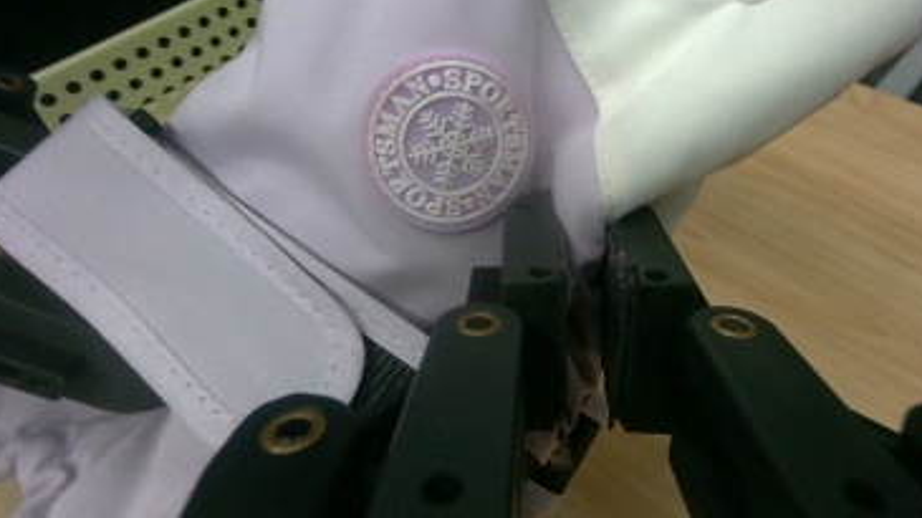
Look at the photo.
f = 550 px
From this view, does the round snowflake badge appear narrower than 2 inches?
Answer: yes
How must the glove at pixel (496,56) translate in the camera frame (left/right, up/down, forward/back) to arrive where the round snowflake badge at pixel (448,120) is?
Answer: left: 0.3 inches; down: 0.4 inches; forward: 0.1 inches
